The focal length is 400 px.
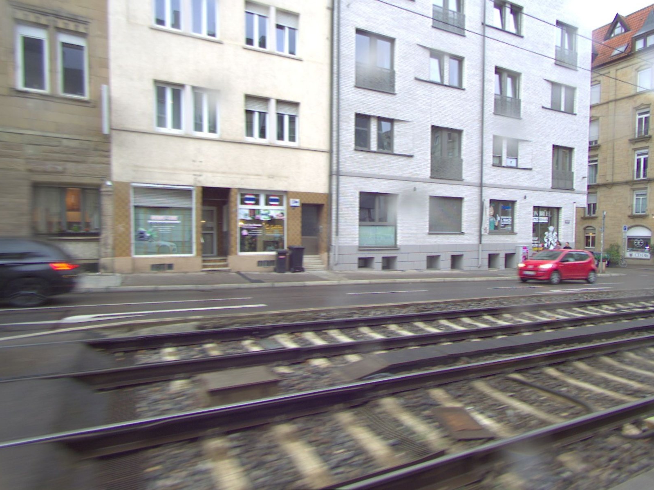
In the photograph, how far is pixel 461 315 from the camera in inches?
342

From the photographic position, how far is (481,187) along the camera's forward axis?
854 inches

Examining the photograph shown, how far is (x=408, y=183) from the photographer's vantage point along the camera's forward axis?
19.4 meters

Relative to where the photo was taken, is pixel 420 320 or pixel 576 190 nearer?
pixel 420 320

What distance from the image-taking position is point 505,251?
23.5 meters

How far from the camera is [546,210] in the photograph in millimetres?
24545

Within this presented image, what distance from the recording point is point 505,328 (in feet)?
24.1

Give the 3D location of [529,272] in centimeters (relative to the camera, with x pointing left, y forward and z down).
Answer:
(-893, 1765, 117)

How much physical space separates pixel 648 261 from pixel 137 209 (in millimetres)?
39916

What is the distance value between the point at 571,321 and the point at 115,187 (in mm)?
13960

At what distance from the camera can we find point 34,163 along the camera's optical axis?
42.2 feet

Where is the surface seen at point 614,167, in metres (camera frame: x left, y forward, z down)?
(-27.06, 37.57, -7.03)

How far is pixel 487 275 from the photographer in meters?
18.5

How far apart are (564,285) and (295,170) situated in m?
11.2

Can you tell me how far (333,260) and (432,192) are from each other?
6.47 metres

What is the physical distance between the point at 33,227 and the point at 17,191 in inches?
48.4

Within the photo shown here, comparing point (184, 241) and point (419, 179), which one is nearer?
point (184, 241)

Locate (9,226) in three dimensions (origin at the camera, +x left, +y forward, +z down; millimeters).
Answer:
(10000, 12810, -552)

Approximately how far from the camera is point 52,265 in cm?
880

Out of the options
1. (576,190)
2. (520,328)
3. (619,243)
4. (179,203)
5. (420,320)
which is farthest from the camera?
(619,243)

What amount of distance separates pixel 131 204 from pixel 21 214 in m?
3.16

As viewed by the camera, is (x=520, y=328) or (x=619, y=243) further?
(x=619, y=243)

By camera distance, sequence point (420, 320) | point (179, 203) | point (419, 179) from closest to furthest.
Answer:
point (420, 320) < point (179, 203) < point (419, 179)
